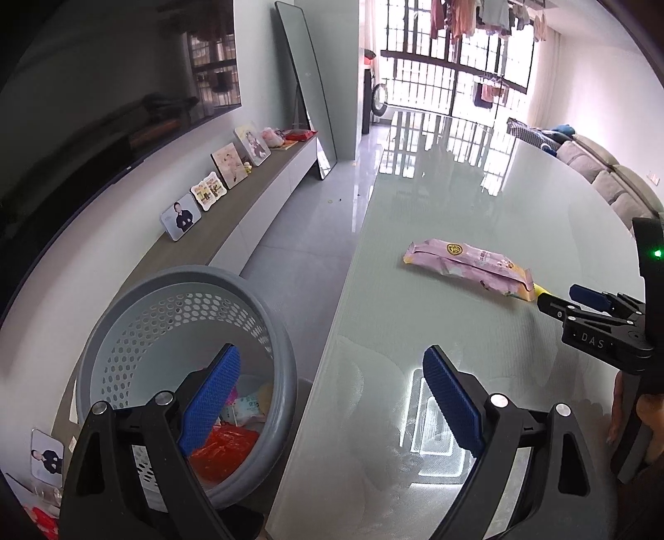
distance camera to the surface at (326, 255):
1311 millimetres
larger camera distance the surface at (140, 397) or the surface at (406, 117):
the surface at (406, 117)
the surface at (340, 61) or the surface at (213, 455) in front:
the surface at (213, 455)
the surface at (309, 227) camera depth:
1465 millimetres
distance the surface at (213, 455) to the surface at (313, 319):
838 millimetres
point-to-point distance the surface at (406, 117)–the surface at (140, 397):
951 millimetres
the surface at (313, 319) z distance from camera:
1050 millimetres
